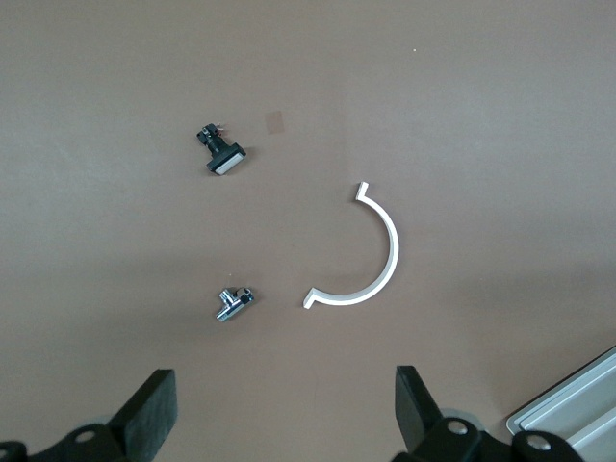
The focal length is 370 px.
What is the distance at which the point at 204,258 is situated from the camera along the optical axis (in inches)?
21.07

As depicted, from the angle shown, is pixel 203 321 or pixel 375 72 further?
pixel 203 321

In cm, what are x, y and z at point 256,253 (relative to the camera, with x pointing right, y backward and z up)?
(-7.8, -53.6, -2.6)

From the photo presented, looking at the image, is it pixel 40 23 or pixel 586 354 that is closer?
pixel 40 23

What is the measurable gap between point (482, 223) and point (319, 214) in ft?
0.778

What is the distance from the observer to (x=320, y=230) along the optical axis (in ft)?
1.750

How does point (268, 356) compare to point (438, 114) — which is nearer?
point (438, 114)

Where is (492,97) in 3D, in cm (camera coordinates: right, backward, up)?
(25.3, -51.7, 19.2)

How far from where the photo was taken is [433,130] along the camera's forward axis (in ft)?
1.707

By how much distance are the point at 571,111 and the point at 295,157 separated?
1.290ft

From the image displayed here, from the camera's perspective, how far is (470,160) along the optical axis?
52.6 cm

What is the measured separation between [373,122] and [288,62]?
0.470ft

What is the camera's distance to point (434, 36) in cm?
50.7

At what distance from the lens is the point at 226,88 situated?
0.508 metres

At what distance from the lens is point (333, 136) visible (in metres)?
0.519

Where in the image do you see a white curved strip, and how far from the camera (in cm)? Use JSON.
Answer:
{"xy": [393, 251], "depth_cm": 52.5}

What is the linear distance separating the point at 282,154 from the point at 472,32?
12.18 inches

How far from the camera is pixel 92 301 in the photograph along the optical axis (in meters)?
0.540
